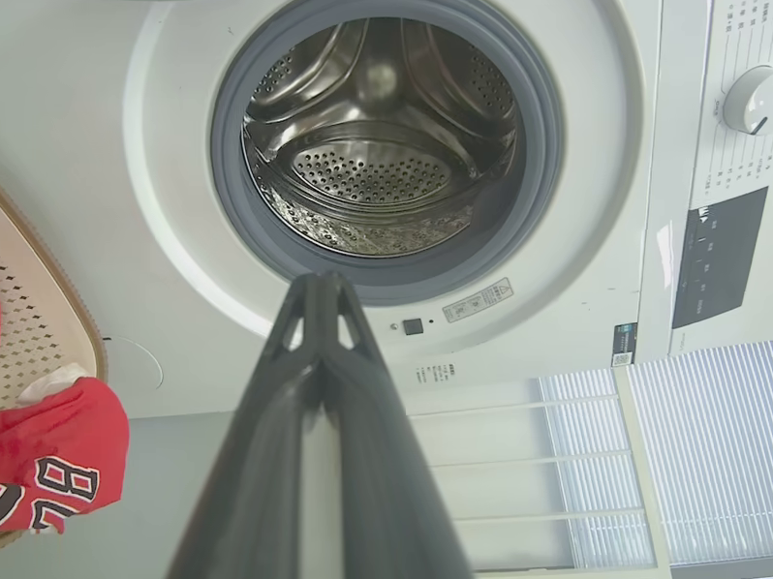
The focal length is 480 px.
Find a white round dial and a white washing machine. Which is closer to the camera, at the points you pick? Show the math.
White round dial: at (758, 97), depth ≈ 39.3 cm
White washing machine: at (367, 116), depth ≈ 82.6 cm
Compare the depths: 39.3 < 82.6
Closer to the camera: white round dial
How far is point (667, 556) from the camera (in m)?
1.683
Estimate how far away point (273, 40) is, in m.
0.421
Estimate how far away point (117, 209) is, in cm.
50.5
